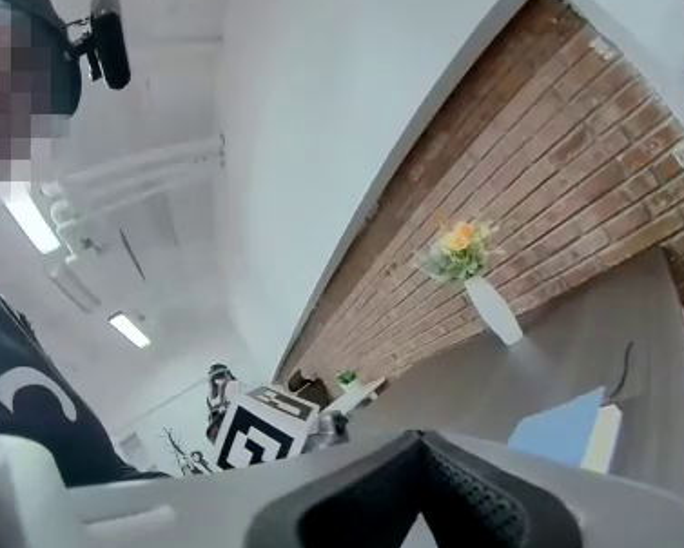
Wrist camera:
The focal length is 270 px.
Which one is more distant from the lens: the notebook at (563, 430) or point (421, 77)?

Point (421, 77)

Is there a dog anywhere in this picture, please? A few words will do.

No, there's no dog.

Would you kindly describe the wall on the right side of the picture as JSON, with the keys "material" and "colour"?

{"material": "brick", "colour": "reddish-brown"}

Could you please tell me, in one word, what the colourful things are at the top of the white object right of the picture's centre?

Flowers

